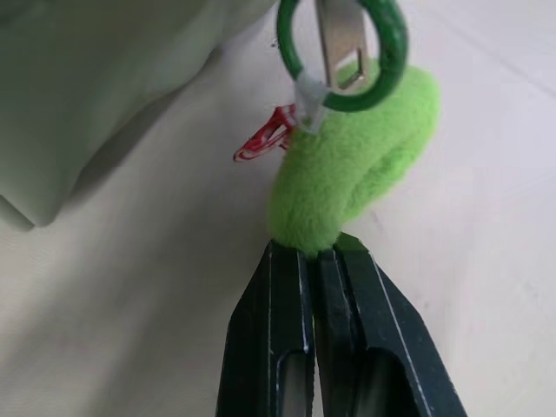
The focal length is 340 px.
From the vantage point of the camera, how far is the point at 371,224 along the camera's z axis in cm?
10.9

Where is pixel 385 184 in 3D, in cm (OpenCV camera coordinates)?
(2.8, -0.6, 8.4)

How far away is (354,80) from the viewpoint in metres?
0.065

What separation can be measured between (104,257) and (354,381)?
0.251ft

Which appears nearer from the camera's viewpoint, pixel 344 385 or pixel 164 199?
pixel 344 385

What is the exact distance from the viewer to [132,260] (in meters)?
0.101

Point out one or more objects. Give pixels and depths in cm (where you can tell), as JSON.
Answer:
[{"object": "green plush keychain", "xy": [352, 166], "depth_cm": 7.1}, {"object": "green ring", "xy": [340, 52]}]

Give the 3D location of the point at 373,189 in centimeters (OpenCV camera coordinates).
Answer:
(2.4, -0.4, 8.2)

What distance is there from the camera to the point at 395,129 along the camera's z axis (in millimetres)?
73

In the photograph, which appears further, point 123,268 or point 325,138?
point 123,268

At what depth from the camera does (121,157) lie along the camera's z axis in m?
0.111

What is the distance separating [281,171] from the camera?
76mm

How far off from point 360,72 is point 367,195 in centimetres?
2.9

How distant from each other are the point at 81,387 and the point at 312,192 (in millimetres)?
78

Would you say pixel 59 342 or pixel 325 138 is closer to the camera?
pixel 325 138

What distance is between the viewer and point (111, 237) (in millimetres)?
102

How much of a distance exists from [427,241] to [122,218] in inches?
3.85

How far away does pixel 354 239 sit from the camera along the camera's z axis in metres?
0.077
